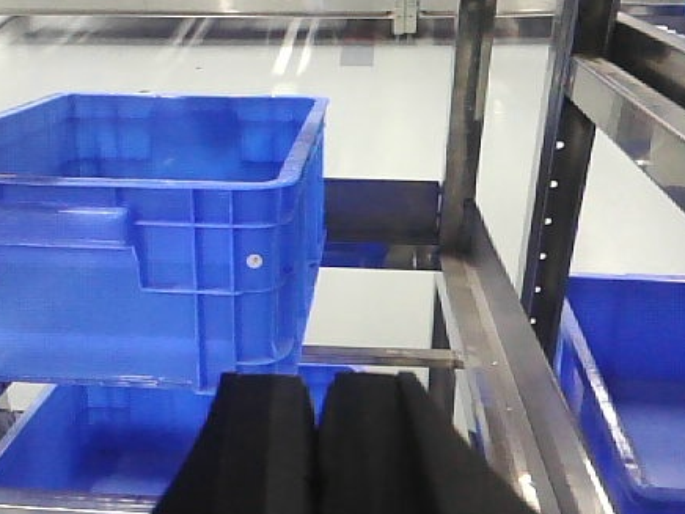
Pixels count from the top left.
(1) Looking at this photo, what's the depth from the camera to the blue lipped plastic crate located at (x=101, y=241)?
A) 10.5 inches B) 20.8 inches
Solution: B)
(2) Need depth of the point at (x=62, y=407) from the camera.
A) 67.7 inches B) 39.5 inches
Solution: B)
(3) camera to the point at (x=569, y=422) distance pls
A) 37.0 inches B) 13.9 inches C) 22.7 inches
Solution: C)
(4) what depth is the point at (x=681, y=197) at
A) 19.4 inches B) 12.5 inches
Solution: A)
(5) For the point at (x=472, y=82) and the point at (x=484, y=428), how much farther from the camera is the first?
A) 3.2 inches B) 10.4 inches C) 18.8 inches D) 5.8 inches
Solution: B)
